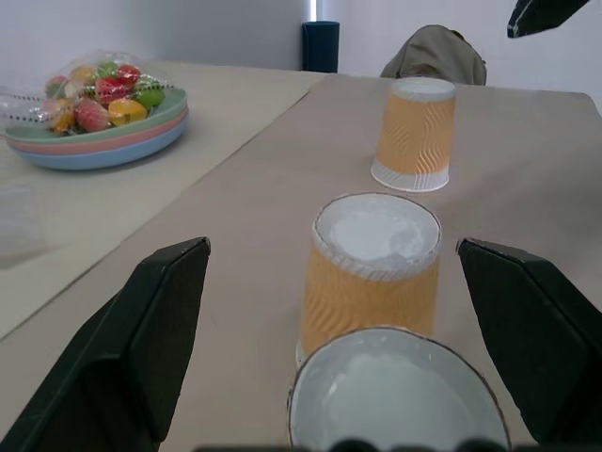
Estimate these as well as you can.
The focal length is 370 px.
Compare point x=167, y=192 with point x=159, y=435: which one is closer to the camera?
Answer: Point x=159, y=435 is nearer the lens.
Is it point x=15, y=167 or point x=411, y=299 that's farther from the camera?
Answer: I'd go with point x=15, y=167.
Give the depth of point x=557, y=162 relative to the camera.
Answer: It's 37.3 cm away.
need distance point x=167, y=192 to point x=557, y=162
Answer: My estimate is 38.6 cm.
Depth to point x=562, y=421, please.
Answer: 6.4 cm, roughly.
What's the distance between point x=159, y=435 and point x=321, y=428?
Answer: Best guess: 3.7 cm.
